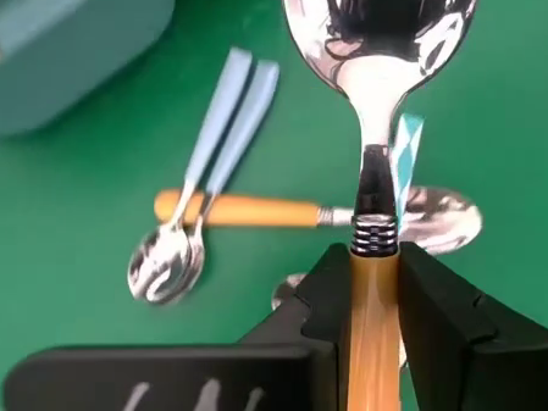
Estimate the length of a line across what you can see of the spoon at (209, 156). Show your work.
Actual size ≈ 14.0 cm
Edges: (142, 297), (246, 80)
Size in pixels = √((246 - 142)² + (297 - 80)²) = 241 px
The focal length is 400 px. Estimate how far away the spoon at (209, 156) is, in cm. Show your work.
Depth = focal length × actual size / size in pixels = 400 × 14.0 / 241 = 23.2 cm
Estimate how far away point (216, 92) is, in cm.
24.1
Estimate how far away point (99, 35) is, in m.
0.194
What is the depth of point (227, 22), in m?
0.256
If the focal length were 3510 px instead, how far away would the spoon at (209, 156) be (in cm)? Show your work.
Depth = focal length × actual size / size in pixels = 3510 × 14.0 / 241 = 203.9 cm
